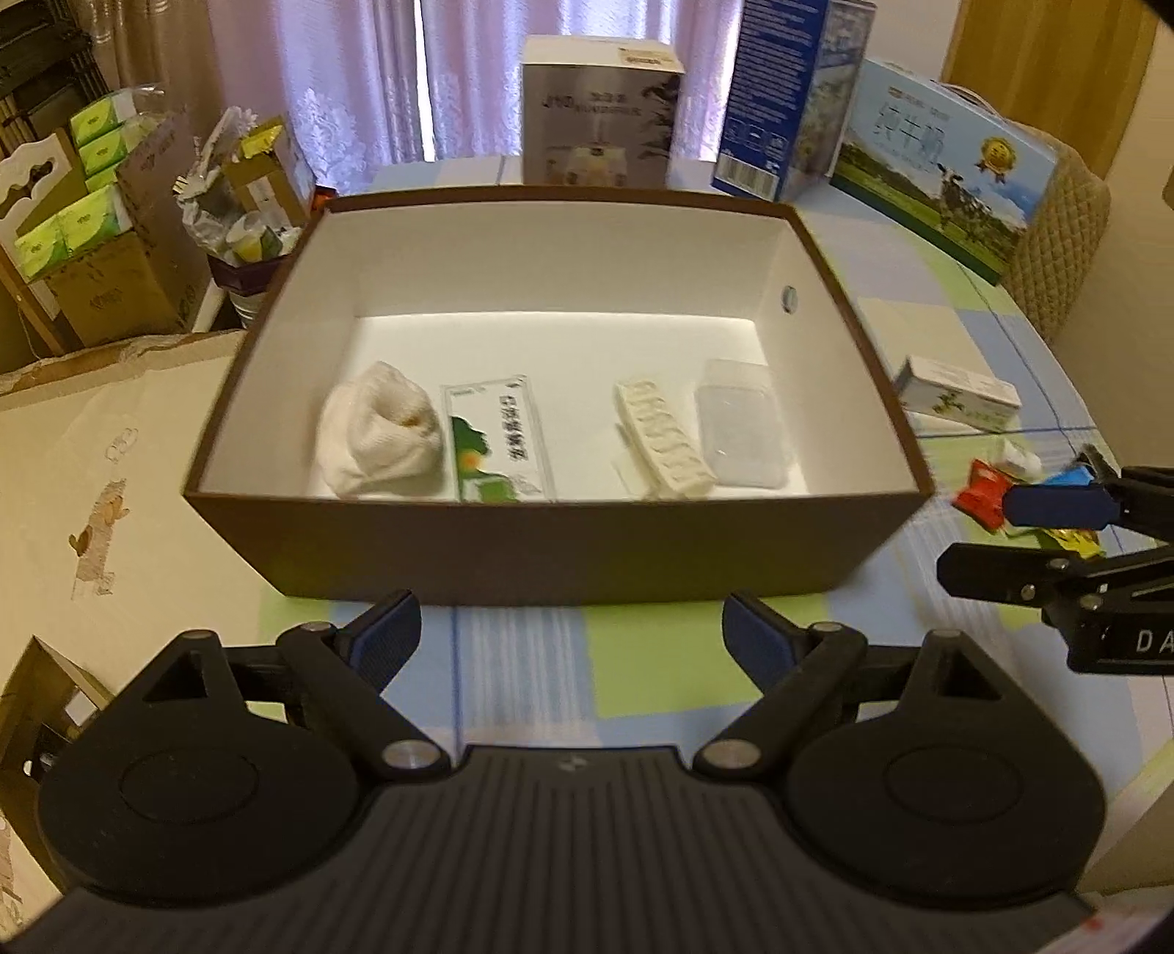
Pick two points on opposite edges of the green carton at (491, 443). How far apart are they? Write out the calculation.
Physical size ≈ 5.2 cm
Edges: (452, 449), (540, 436)
Size in the image = √((540 - 452)² + (449 - 436)²) = 89 px
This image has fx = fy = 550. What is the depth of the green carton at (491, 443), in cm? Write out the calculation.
Distance = focal length × physical size / size in the image = 550 × 5.2 / 89 = 32.1 cm
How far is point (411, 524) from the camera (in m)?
0.210
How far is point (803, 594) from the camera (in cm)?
30.3
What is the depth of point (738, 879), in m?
0.040
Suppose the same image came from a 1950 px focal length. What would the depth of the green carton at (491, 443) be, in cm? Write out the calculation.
Distance = focal length × physical size / size in the image = 1950 × 5.2 / 89 = 113.9 cm
